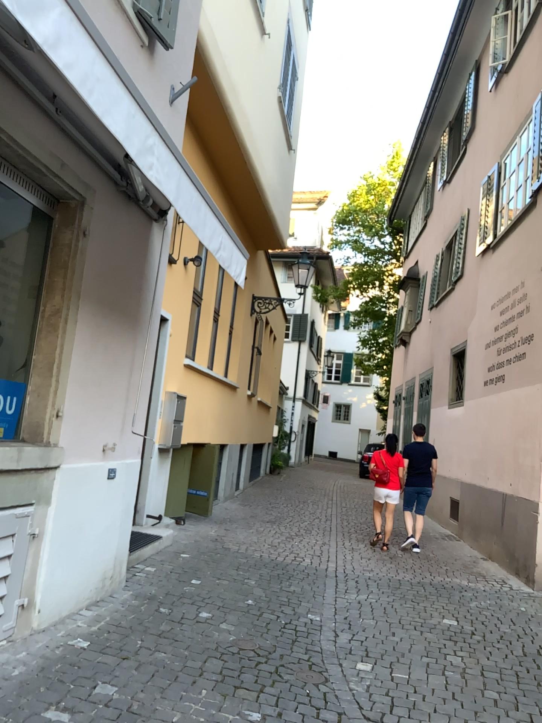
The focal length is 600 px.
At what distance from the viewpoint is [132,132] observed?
249 centimetres

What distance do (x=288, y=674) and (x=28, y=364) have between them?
96.5 inches

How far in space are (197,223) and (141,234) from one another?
1.35m

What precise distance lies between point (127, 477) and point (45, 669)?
163 cm

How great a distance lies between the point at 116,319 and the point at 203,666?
2.32 meters

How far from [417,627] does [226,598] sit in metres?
1.47

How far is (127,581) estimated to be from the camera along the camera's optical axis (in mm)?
4699

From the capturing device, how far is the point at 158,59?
4508mm

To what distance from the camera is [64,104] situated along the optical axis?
10.9 ft

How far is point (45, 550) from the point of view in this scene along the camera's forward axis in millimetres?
3562

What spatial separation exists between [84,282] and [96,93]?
6.01ft

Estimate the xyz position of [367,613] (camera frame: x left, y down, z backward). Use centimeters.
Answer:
(-76, 204, -475)

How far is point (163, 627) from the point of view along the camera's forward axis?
3.92 meters

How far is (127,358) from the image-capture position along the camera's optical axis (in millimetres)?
4523

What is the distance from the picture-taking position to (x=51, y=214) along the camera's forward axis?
382 cm

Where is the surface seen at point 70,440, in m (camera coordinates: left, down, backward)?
(1.26, 0.55, -3.81)

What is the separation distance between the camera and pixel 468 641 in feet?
14.4

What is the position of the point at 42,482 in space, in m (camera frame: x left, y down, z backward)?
(1.32, 0.75, -3.49)
